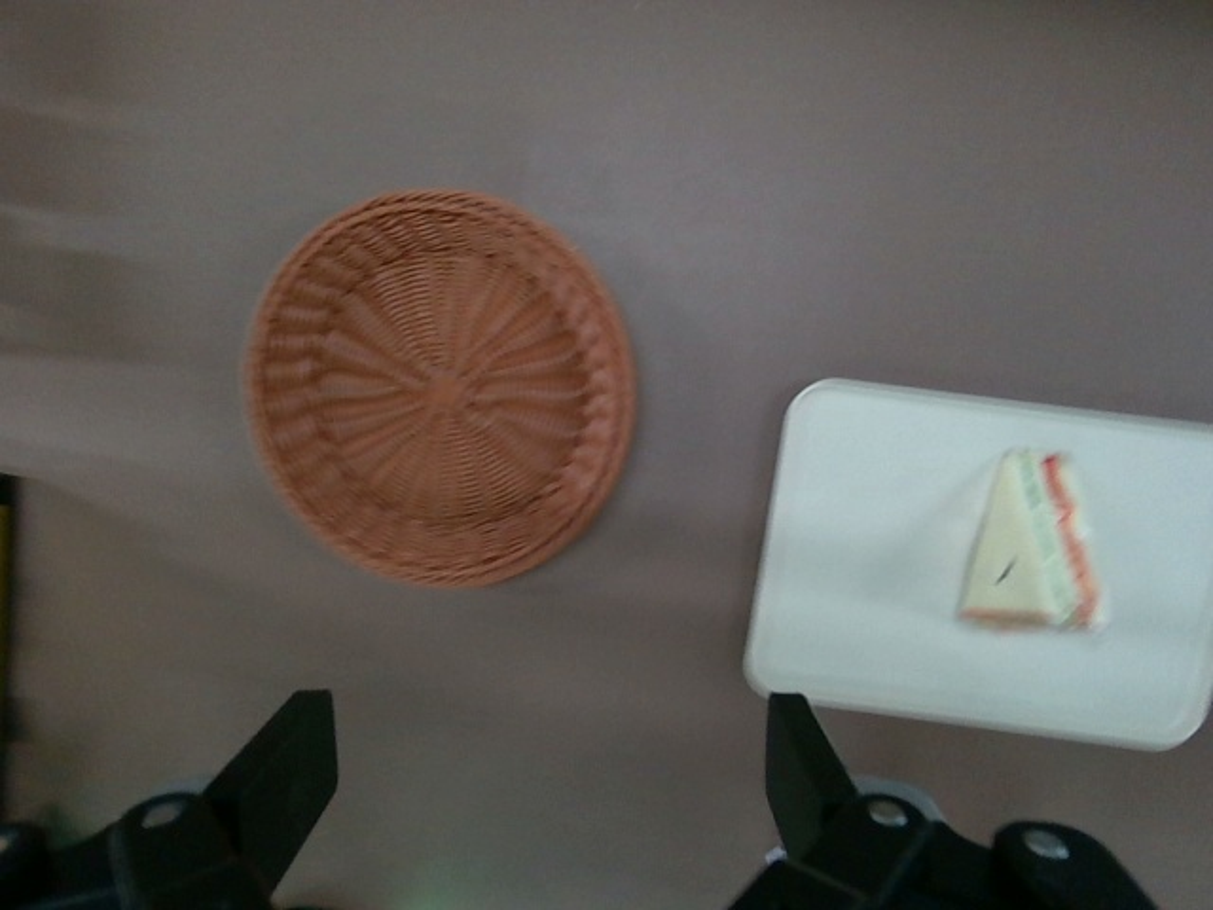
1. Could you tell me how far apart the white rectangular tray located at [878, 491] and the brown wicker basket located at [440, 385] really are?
35.9 cm
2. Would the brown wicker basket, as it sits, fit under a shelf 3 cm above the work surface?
no
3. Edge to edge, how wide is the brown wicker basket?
28.8 cm
